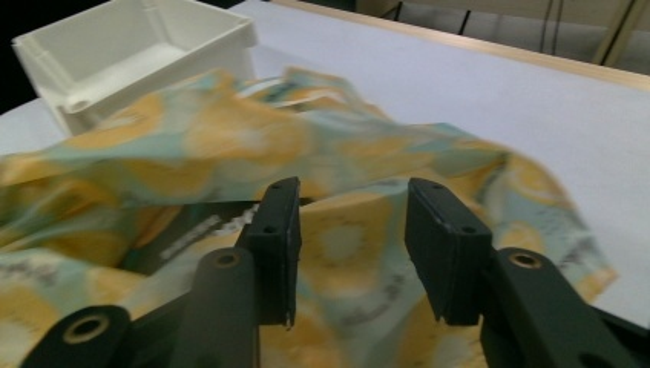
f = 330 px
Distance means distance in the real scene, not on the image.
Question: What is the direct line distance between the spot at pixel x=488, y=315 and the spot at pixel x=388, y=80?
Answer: 32.9 cm.

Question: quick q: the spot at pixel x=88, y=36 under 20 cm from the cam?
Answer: No.

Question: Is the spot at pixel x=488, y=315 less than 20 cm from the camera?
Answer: Yes.

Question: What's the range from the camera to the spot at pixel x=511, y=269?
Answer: 6.5 cm.

